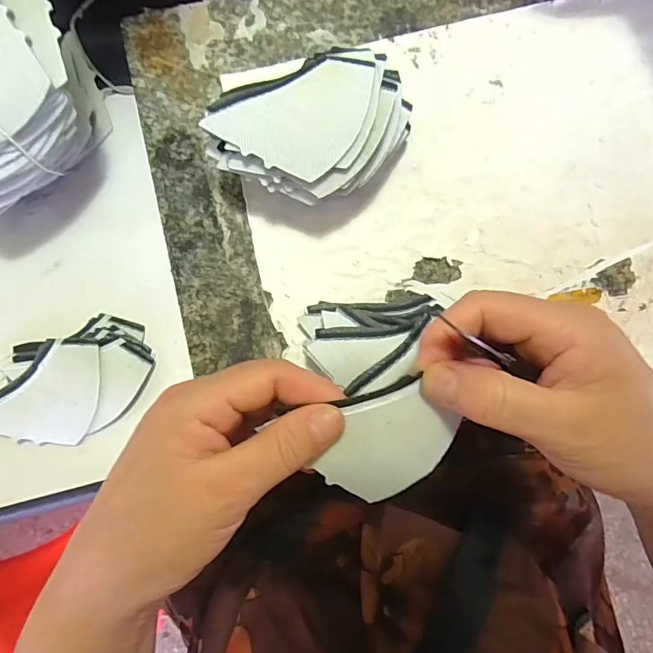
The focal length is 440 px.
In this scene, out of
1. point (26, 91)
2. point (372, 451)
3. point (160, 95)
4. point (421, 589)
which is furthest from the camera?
point (421, 589)

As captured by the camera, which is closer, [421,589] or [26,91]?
[26,91]

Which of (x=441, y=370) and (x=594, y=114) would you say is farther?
(x=594, y=114)

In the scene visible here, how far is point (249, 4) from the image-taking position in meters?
0.285

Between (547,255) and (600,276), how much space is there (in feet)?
0.127

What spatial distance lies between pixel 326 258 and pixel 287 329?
0.169 feet

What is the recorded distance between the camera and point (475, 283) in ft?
0.943

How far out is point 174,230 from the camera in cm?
28.2

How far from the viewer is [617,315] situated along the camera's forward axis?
0.291 metres

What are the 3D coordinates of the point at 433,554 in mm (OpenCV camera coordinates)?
(85, 180, 350)

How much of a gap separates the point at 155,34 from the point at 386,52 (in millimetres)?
148

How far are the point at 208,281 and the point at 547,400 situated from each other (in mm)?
203

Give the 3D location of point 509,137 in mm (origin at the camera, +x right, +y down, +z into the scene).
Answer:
(119, -123, 287)

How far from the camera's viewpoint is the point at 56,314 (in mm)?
309

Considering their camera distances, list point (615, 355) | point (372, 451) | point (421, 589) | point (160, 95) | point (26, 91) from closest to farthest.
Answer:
point (615, 355), point (372, 451), point (26, 91), point (160, 95), point (421, 589)

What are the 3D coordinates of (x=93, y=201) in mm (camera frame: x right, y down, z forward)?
(-166, -89, 314)

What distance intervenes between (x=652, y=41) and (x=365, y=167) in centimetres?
22.6

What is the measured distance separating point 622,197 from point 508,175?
7.8 centimetres

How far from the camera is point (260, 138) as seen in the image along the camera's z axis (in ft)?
0.768

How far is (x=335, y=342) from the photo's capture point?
0.865 feet

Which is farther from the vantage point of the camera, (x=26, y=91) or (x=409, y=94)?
(x=409, y=94)

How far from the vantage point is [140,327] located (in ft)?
1.015

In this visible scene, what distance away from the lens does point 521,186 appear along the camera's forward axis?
288 millimetres
